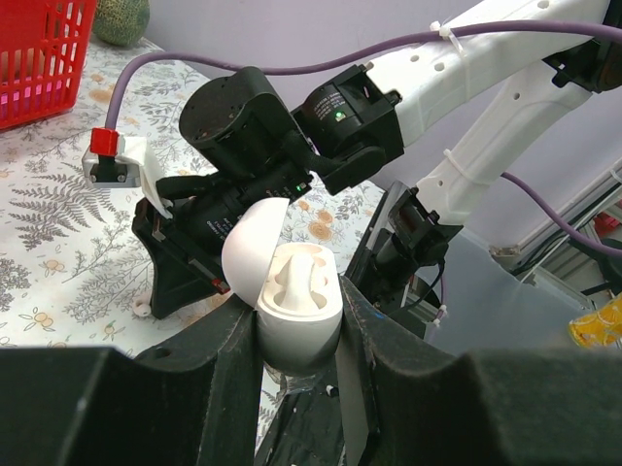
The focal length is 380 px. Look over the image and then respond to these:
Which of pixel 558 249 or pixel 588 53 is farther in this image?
pixel 558 249

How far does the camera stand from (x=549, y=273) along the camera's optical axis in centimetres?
81.6

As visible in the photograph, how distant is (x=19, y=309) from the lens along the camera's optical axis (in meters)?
0.339

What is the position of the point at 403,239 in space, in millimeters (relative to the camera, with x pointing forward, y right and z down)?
(504, 133, 4)

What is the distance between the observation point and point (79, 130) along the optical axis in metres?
0.525

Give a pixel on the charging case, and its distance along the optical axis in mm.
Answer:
[292,311], 98 mm

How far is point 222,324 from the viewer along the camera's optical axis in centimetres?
9.3

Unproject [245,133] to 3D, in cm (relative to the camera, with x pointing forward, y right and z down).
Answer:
(25.6, -3.9, -6.9)

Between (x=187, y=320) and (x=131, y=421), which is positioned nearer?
(x=131, y=421)

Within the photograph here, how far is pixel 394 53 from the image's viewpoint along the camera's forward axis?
12.10 inches

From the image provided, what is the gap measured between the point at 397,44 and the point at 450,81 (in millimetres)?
58

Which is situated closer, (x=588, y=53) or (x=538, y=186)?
(x=588, y=53)

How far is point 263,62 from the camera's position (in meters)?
0.775

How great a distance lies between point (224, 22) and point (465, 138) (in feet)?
1.866

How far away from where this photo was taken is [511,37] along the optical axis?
0.292 m

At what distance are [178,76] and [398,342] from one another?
2.587 ft

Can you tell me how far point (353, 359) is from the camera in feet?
0.252

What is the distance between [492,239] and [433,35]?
1.982 feet
